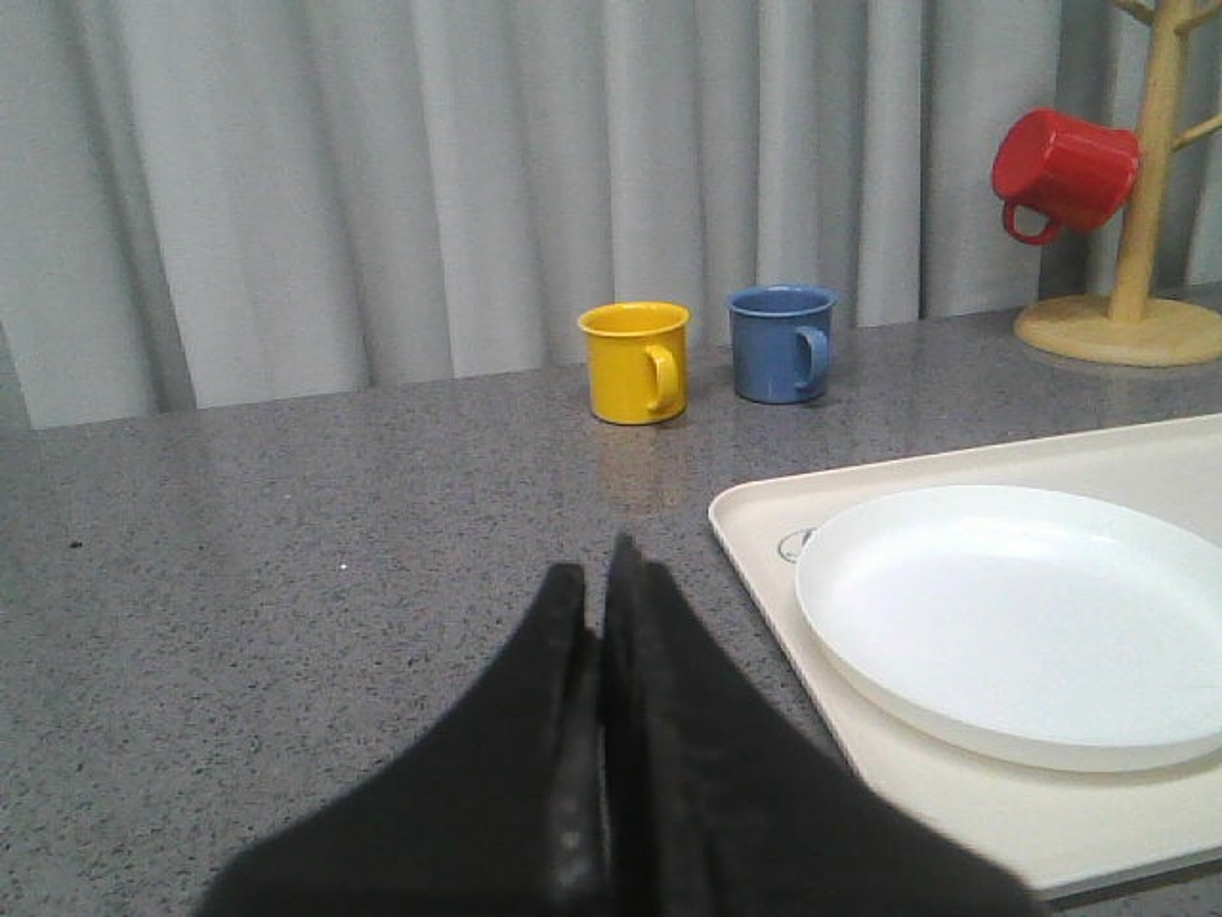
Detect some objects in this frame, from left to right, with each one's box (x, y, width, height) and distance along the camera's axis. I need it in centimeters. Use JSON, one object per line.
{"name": "gray curtain", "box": [0, 0, 1148, 426], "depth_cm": 69.3}
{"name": "yellow mug", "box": [579, 302, 110, 122], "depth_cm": 62.1}
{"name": "beige tray", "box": [708, 415, 514, 483], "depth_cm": 29.9}
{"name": "blue mug", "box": [727, 285, 111, 118], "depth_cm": 64.3}
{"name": "white plate", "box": [796, 485, 426, 287], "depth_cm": 40.0}
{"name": "red mug", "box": [993, 109, 147, 136], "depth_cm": 65.4}
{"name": "wooden mug tree", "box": [1016, 0, 206, 367], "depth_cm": 72.9}

